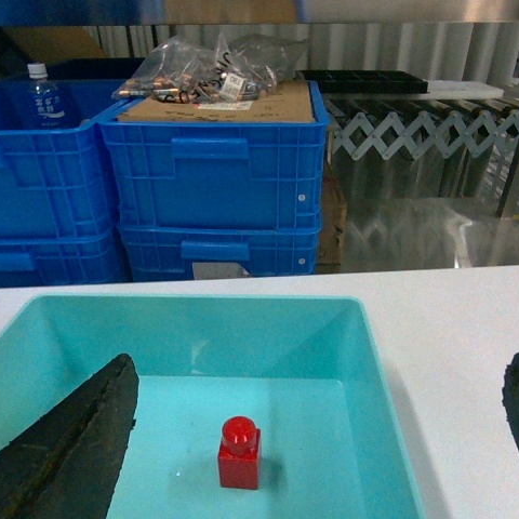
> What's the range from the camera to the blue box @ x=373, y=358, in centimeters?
approximately 33.1 cm
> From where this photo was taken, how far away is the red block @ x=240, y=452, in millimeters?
approximately 326 mm
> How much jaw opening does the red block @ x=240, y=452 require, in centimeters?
approximately 3.2 cm
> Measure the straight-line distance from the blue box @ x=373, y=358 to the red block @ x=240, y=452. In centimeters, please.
approximately 12.3 cm
